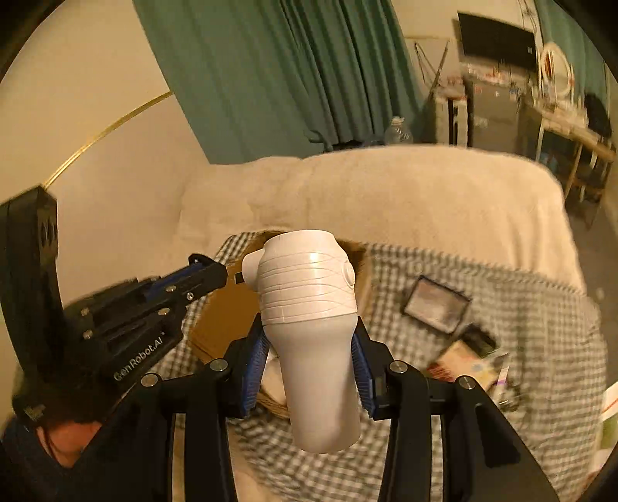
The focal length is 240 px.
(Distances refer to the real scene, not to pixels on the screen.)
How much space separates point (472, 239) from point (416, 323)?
209 millimetres

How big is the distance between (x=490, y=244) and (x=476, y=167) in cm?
20.9

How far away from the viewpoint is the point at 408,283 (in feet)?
1.391

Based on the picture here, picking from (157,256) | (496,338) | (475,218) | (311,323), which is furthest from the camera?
(157,256)

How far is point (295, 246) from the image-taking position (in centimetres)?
9.2

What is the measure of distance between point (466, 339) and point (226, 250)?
603 millimetres

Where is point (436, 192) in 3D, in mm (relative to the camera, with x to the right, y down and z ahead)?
(293, -145, 464)

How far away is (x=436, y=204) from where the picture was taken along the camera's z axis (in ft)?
1.494

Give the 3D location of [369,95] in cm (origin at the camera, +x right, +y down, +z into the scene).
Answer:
(44.7, -114.3, 136.2)

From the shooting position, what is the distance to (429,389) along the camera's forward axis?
66 millimetres

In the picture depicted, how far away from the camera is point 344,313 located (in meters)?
0.088

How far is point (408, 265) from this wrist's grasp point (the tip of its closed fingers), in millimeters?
370

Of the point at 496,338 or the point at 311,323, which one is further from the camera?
the point at 496,338

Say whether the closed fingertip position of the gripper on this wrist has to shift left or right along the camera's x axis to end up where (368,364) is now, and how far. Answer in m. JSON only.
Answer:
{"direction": "right", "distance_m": 0.022}

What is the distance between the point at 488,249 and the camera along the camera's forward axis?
375mm

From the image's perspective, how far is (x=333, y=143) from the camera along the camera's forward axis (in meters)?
1.661

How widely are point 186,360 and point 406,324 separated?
44.0 cm

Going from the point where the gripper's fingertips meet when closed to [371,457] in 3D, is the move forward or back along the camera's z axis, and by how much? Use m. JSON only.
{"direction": "forward", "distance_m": 0.129}

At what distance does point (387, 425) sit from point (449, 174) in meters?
0.535

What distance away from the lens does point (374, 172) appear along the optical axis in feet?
1.833

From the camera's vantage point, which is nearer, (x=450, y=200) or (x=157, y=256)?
(x=450, y=200)

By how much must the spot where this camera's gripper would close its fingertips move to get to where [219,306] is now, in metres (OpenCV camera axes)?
(-0.146, 0.045, 0.245)

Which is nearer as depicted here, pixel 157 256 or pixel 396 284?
pixel 396 284

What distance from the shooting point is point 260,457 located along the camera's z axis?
11.39 inches

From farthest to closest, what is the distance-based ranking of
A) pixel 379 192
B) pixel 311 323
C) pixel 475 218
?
pixel 379 192
pixel 475 218
pixel 311 323

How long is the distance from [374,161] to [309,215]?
227 millimetres

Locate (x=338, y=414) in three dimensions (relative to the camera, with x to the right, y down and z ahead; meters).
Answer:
(0.014, 0.065, 0.083)
